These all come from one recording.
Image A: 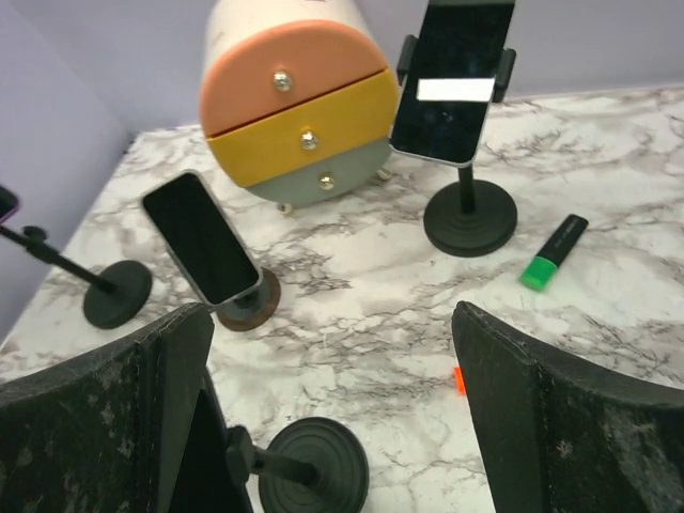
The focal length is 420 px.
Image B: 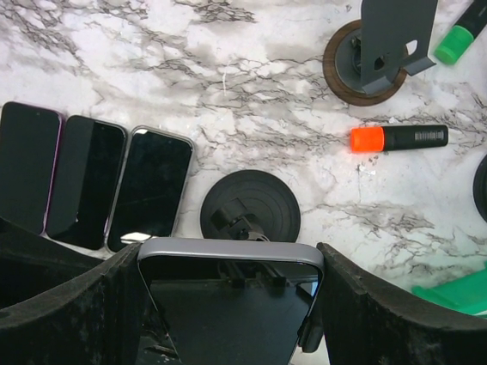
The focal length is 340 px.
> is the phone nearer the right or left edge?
Left
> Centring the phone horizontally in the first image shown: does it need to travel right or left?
Right
